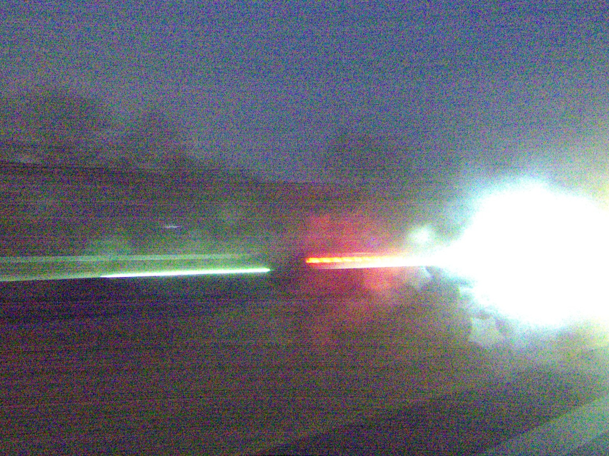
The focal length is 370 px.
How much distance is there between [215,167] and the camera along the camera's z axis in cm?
4038

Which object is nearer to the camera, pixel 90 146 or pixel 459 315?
pixel 459 315

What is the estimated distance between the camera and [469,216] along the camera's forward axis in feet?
170

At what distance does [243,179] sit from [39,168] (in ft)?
55.6

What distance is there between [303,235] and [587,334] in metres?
30.9

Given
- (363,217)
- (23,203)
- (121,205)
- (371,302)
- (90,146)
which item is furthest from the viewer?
(363,217)

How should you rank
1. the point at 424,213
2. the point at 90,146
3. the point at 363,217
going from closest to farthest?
the point at 90,146 < the point at 363,217 < the point at 424,213

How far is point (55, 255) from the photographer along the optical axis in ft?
67.9

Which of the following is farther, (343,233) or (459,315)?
(343,233)

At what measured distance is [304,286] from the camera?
5339mm

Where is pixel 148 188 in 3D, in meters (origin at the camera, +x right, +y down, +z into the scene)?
(-12.70, -3.09, 30.02)

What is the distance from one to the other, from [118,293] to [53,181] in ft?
94.1

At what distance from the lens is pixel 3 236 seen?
23.0 metres

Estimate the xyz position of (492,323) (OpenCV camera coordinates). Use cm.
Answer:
(215, 106, 437)

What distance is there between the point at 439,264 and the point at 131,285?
5.25 metres

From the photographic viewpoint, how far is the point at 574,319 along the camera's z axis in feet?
17.5

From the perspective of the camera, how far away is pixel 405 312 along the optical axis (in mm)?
3630

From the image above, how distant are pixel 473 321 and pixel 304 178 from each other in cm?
3822

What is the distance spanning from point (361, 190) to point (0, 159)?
114 feet

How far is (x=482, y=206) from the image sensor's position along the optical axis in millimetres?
60852

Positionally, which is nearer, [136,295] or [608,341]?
[136,295]

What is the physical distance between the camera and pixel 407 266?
6536 mm

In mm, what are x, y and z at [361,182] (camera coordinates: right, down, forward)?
(7409, -5749, 49424)
